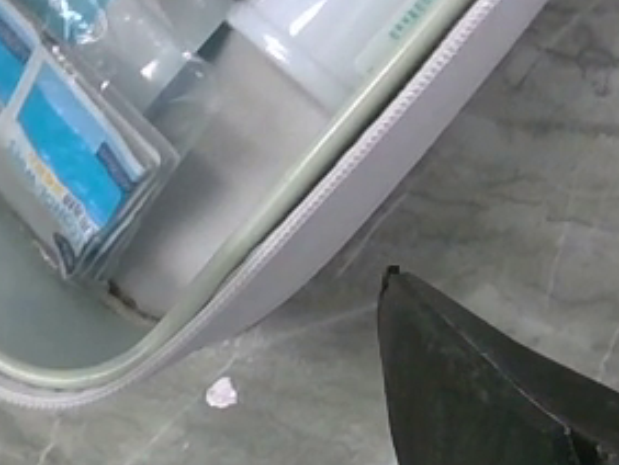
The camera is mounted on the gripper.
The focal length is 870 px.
### Is the surface at (345, 159) at less than 3 inches from the camera?
No

### Does the surface at (238, 185) lie beyond 4 inches of the camera?
Yes

### What depth would a depth sensor at the camera report for the surface at (525, 417)? I need it in inches. Leave out the unit.
3.5

